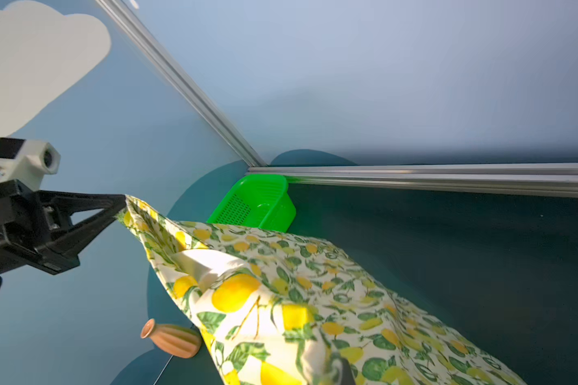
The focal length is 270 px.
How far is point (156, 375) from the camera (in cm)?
74.0
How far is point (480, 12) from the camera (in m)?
0.28
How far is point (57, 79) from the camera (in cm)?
54.0
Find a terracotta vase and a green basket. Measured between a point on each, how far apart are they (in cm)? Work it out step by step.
Terracotta vase: at (176, 339), depth ~ 61.8 cm
Green basket: at (258, 204), depth ~ 85.4 cm
Difference across the image ~ 33.4 cm
Depth difference = 85.4 - 61.8 = 23.6 cm
Total distance = sqrt(difference across the image**2 + depth difference**2) = sqrt(33.4**2 + 23.6**2) = 40.9 cm
